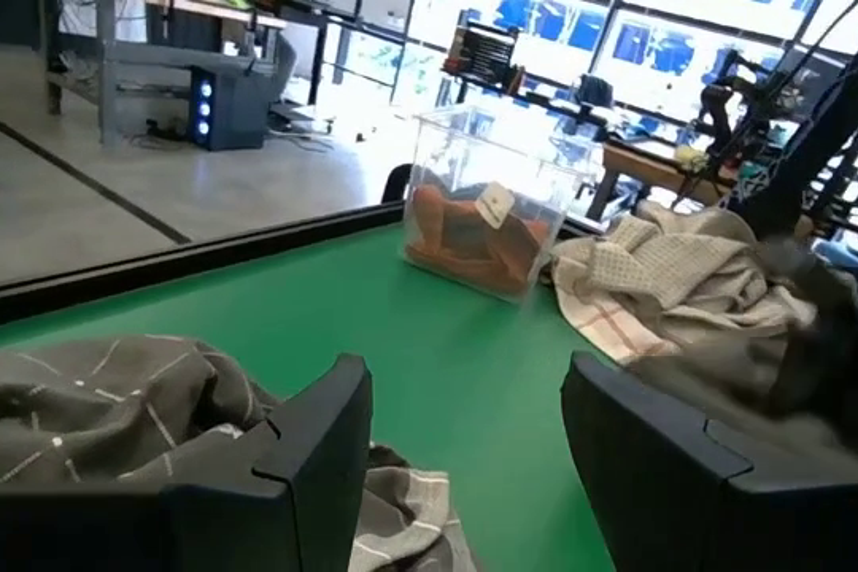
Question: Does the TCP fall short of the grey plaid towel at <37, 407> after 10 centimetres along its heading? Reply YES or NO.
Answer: NO.

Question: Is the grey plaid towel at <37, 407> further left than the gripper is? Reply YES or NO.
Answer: YES.

